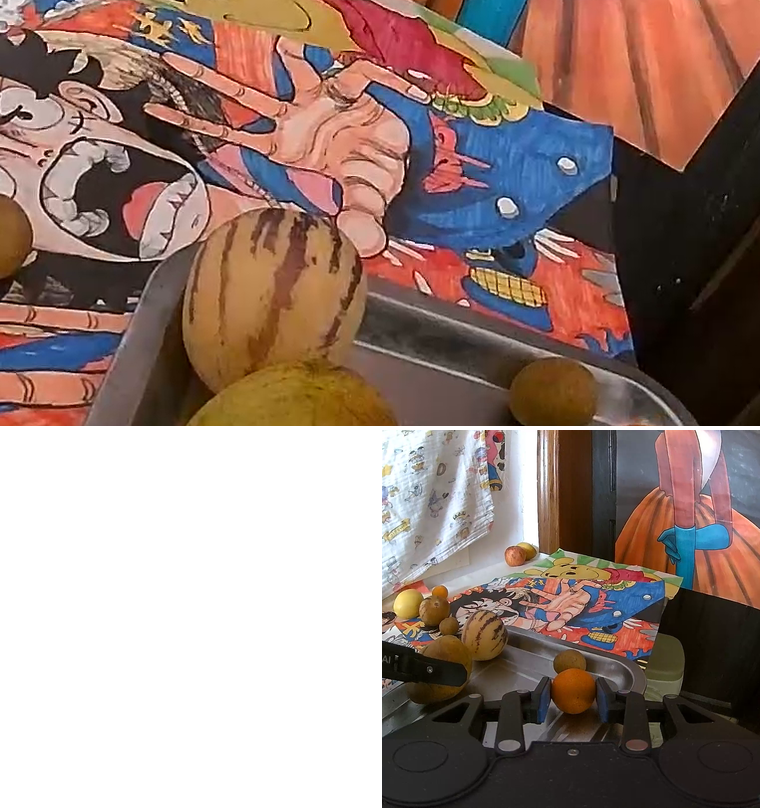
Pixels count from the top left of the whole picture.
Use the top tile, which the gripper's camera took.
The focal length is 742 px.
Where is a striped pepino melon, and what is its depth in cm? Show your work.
Pixel: (271, 296)
Endpoints: (182, 314), (362, 270)
Apparent size = √((362 − 182)² + (314 − 270)²) = 185 px
True size ≈ 4.8 cm
Depth = focal length × true size / apparent size = 742 × 4.8 / 185 = 19.3 cm
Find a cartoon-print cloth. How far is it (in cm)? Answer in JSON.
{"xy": [72, 143], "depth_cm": 26.7}
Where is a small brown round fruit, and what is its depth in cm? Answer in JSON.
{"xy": [552, 393], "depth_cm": 22.0}
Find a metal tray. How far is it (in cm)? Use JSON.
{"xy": [121, 392], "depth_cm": 18.0}
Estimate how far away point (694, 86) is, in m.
0.75
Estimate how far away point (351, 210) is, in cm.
29.8
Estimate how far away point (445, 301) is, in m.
0.25
